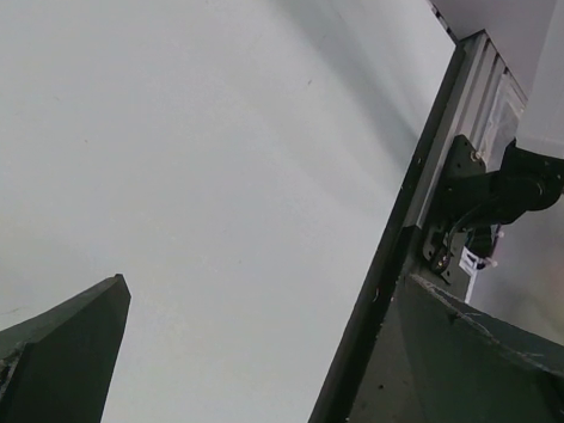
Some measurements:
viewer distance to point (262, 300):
396 mm
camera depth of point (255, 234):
403 mm
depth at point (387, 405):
465 mm
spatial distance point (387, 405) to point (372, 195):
218 mm
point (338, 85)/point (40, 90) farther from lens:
point (338, 85)
